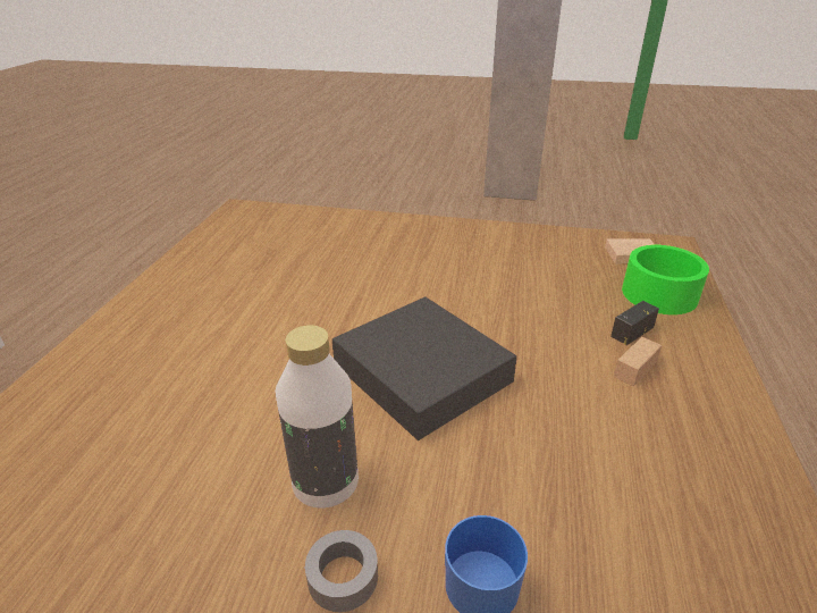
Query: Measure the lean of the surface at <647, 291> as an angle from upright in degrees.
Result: 0°
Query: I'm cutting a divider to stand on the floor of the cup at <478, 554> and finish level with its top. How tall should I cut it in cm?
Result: 4 cm
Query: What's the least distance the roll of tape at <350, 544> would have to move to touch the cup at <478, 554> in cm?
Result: 5 cm
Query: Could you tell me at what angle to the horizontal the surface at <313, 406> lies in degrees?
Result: 64°
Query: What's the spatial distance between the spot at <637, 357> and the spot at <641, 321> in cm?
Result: 7 cm
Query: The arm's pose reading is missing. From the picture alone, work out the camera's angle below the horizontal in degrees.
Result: 34°
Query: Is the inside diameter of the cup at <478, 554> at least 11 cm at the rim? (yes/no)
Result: no
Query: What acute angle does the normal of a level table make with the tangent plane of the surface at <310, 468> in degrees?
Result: 0°
